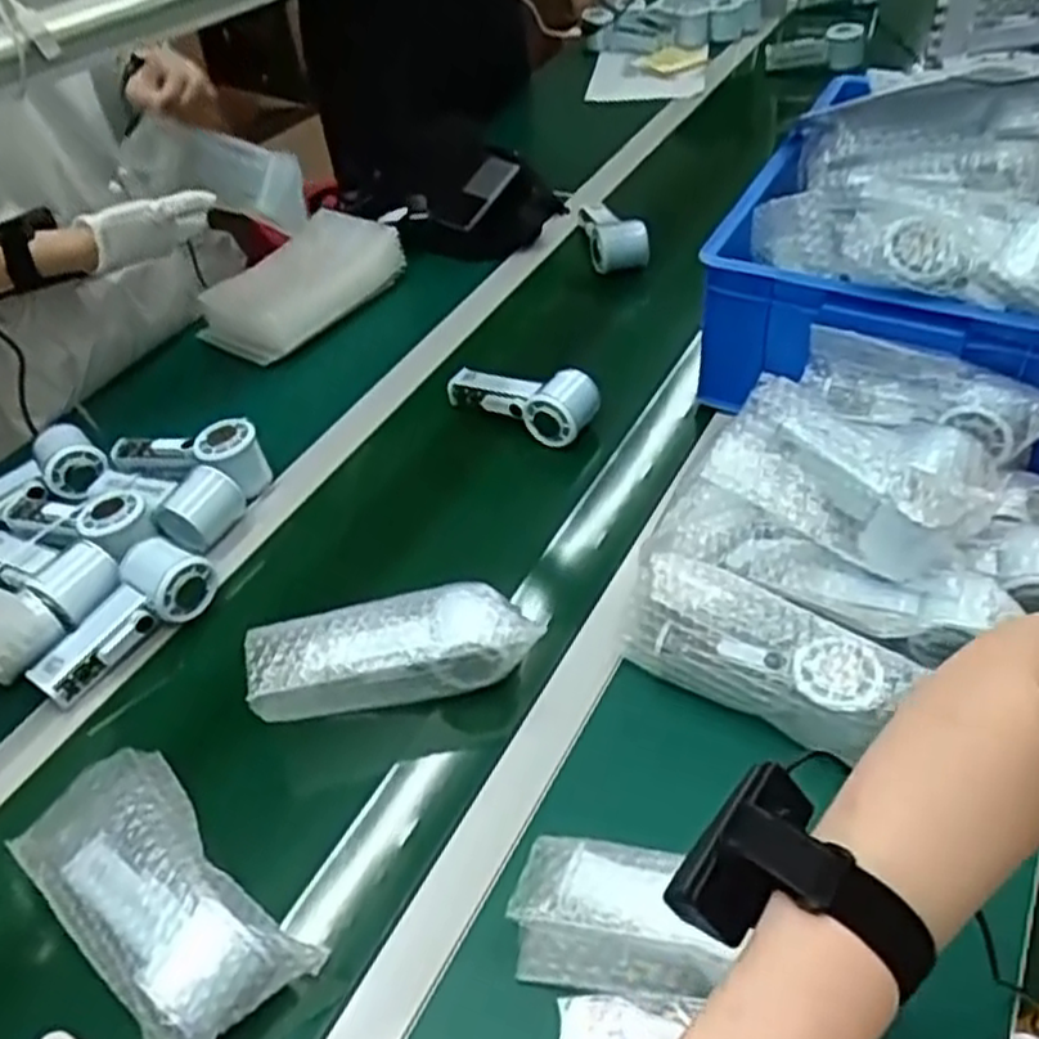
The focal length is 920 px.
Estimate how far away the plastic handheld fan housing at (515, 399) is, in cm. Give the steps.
Endpoints: (448, 399), (600, 402)
Actual size ≈ 15.3 cm
Size in the image = √((600 - 448)² + (402 - 399)²) = 152 px
Distance from the camera = focal length × actual size / size in the image = 920 × 15.3 / 152 = 92.6 cm
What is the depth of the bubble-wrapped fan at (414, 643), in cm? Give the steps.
Endpoints: (246, 683), (546, 622)
Actual size ≈ 22.9 cm
Size in the image = √((546 - 246)² + (683 - 622)²) = 306 px
Distance from the camera = focal length × actual size / size in the image = 920 × 22.9 / 306 = 68.8 cm
